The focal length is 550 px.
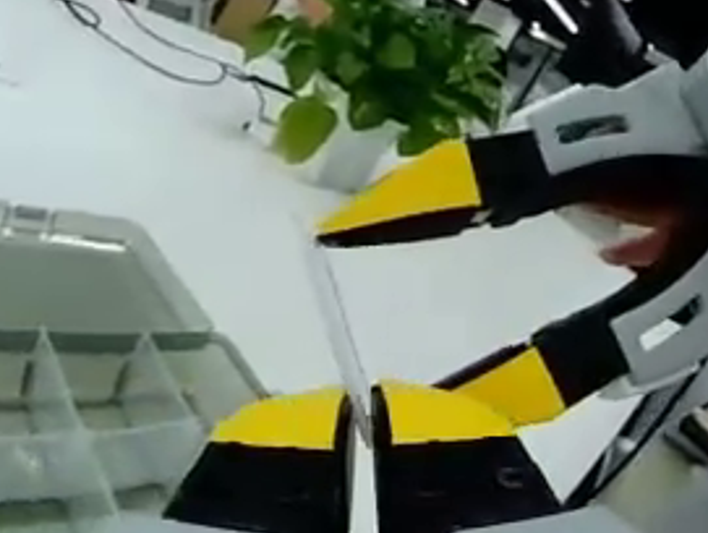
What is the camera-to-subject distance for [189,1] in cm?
279.6

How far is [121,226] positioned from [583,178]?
296mm

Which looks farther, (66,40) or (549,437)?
(66,40)

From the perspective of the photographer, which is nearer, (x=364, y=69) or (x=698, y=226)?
(x=698, y=226)

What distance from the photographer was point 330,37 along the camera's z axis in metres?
0.668

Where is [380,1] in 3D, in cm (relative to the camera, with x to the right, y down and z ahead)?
(3.5, -35.1, 67.2)

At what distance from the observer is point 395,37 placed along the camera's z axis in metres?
0.651

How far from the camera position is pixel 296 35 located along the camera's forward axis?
2.204ft

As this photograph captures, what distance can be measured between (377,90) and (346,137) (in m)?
0.078

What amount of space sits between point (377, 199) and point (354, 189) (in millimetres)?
654

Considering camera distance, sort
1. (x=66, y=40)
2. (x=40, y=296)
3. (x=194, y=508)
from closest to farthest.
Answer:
(x=194, y=508), (x=40, y=296), (x=66, y=40)

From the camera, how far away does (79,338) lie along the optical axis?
0.781 feet

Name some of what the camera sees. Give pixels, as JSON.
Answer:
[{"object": "divider", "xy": [338, 314]}]

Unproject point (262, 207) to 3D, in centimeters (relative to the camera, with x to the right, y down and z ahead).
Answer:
(-9.8, -6.2, 58.4)

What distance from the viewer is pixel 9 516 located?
179 mm

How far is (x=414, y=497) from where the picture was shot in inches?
2.91

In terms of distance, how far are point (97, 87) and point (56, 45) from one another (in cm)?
11.2

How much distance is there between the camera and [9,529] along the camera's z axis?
0.175 m
